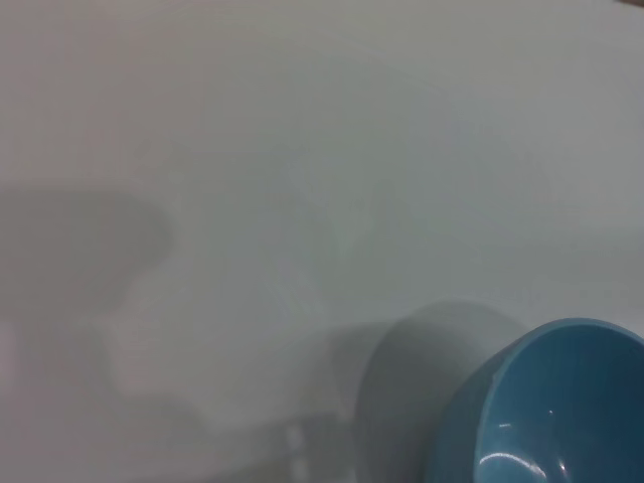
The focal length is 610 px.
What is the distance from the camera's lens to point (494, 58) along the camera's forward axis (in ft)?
1.33

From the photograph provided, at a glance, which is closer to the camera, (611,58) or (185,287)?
(185,287)

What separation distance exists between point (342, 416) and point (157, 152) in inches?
5.56

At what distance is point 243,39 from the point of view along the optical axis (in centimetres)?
31.7

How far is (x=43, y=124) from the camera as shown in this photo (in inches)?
10.00

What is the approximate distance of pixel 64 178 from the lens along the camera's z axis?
25.0 cm

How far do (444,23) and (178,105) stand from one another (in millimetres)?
199

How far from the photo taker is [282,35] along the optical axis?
0.33 m

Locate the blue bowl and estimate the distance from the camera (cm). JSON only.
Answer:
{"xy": [547, 408], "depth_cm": 28.1}

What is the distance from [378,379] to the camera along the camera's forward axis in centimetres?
28.0

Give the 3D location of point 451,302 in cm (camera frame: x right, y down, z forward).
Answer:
(7.0, 3.0, 31.6)

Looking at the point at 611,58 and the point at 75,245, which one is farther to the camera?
the point at 611,58

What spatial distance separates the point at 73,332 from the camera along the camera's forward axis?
0.23 m

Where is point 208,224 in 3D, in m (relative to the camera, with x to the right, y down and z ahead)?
(-0.047, -0.009, 0.270)

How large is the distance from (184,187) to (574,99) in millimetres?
296

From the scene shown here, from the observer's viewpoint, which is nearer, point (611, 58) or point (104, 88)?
point (104, 88)

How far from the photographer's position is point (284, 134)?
1.007 ft

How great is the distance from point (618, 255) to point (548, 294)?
2.94 inches
